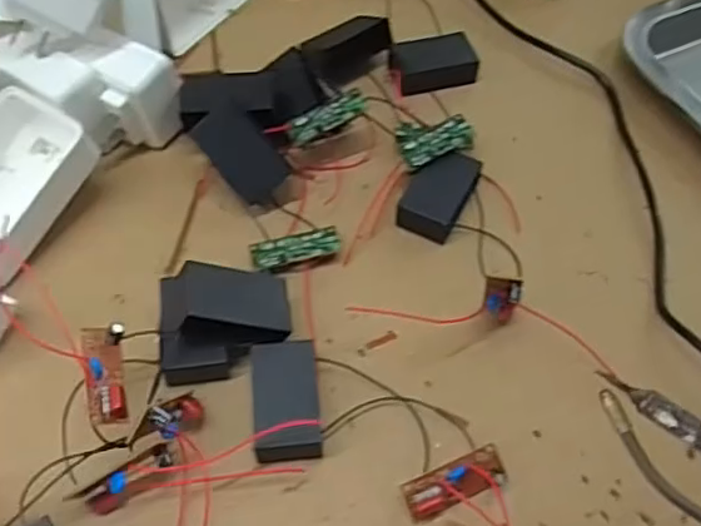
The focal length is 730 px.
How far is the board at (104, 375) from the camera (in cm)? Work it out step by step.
Edges: (98, 327), (110, 423)
Actual span ≈ 3.8 cm
Apparent span = √((110 − 98)² + (423 − 327)²) = 97 px
Distance from the camera = focal length × actual span ÷ apparent span = 730 × 3.8 ÷ 97 = 28.6 cm
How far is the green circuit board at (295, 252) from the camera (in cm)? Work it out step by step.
Edges: (251, 260), (341, 240)
Actual span ≈ 4.6 cm
Apparent span = √((341 − 251)² + (260 − 240)²) = 92 px
Distance from the camera = focal length × actual span ÷ apparent span = 730 × 4.6 ÷ 92 = 36.5 cm
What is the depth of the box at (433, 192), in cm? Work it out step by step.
Edges: (457, 152), (417, 235)
Actual span ≈ 4.8 cm
Apparent span = √((457 − 417)² + (235 − 152)²) = 92 px
Distance from the camera = focal length × actual span ÷ apparent span = 730 × 4.8 ÷ 92 = 38.1 cm
